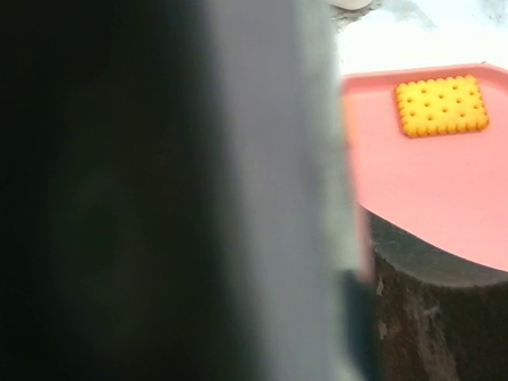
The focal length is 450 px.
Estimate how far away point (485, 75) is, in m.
0.26
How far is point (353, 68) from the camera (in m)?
0.28
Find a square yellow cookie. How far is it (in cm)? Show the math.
Location: (434, 107)
Endpoints: (399, 111), (483, 101)
Span in pixels = √((483 − 399)² + (111 − 101)²) = 85 px
Physical span ≈ 4.7 cm
Depth = focal length × physical span / span in pixels = 450 × 4.7 / 85 = 24.9 cm
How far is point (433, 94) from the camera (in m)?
0.26
